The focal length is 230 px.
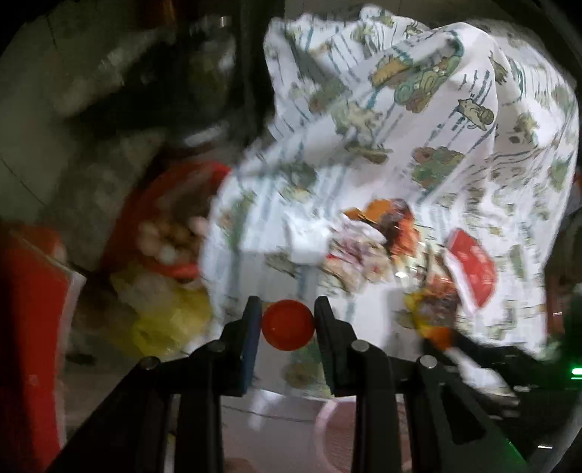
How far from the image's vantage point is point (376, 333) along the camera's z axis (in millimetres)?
222

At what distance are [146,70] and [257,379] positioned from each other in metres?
0.47

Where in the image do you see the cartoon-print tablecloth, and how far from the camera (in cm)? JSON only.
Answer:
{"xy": [420, 148], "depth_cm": 21.1}

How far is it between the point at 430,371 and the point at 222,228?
0.28 meters

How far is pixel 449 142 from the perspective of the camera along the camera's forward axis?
0.19 m

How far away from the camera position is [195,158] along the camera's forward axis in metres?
0.43

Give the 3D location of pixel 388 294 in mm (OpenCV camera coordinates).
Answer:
(114, 67, 244)

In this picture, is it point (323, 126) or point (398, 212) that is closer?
point (323, 126)

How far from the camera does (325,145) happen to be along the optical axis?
7.99 inches

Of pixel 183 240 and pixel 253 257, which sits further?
pixel 183 240

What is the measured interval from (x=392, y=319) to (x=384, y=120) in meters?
0.21

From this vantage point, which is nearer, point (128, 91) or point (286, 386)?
point (286, 386)

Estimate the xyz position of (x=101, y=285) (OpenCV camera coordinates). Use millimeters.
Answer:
(-332, 83, 295)

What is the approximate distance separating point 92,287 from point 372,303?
1.412 ft

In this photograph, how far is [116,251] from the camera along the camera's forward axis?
12.47 inches

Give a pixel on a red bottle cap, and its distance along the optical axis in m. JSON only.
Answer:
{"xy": [287, 324], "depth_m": 0.104}

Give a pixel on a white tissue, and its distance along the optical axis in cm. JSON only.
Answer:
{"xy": [304, 242], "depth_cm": 25.9}

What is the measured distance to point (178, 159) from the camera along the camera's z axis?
0.42 meters

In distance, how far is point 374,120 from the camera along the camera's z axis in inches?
6.56

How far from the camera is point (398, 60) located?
13.6 cm
